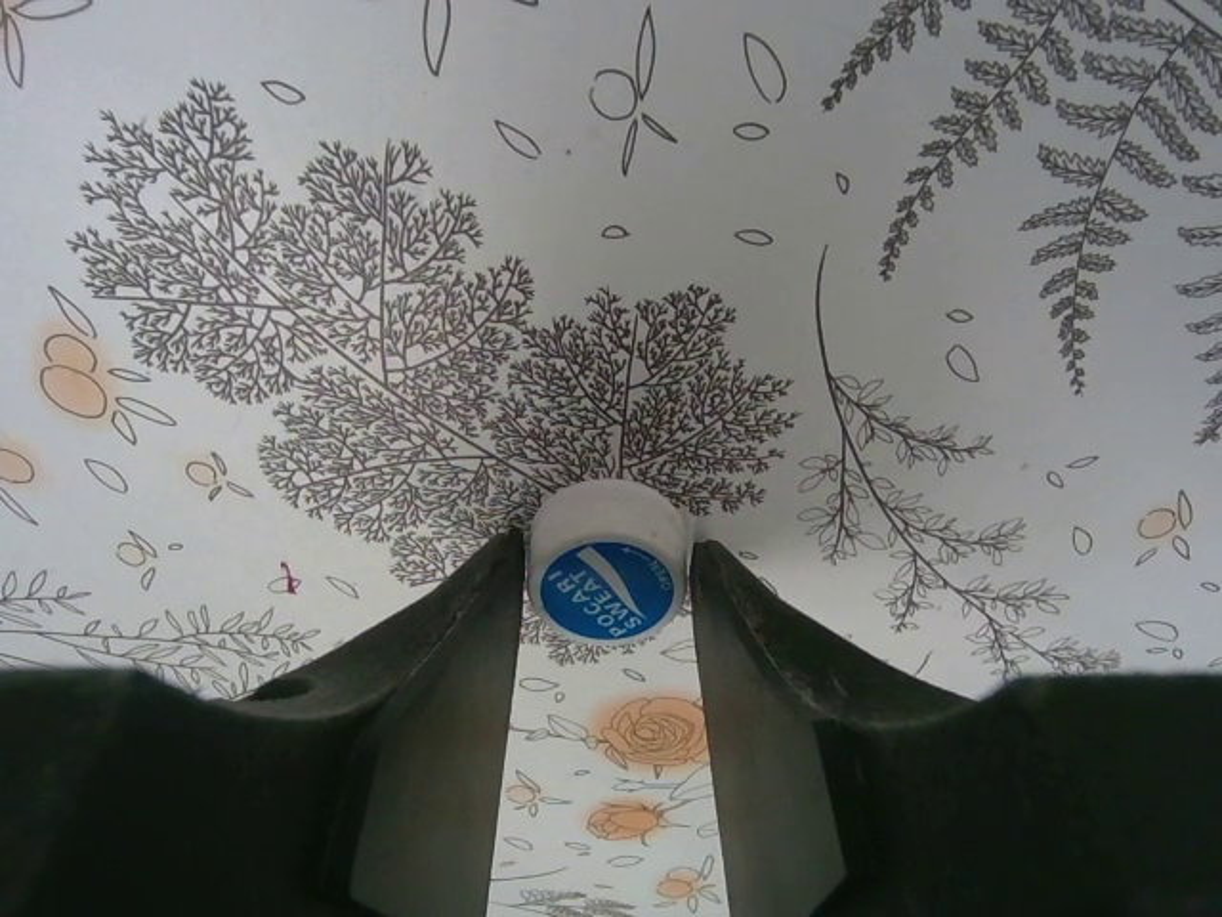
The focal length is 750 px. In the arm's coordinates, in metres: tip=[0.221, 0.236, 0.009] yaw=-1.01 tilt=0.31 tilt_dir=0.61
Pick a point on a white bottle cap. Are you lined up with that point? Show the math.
White bottle cap: pixel (608, 539)
Where the gripper would land: (605, 552)
Gap right in the image: about 0.000 m
Gap up in the image: about 0.013 m
Image right, in the arm's axes = (cos(yaw), sin(yaw)) = (cos(-1.01), sin(-1.01)) = (0.532, -0.847)
Image up, in the arm's axes = (-sin(yaw), cos(yaw)) = (0.847, 0.532)
Move = gap right * image right + gap up * image up = 0.000 * (0.532, -0.847) + 0.013 * (0.847, 0.532) = (0.011, 0.007) m
New position = tip + move = (0.221, 0.236) + (0.011, 0.007) = (0.232, 0.243) m
Length of the move = sqrt(0.011^2 + 0.007^2) = 0.013 m
Lined up (within 0.02 m)? 0.013 < 0.02, so yes
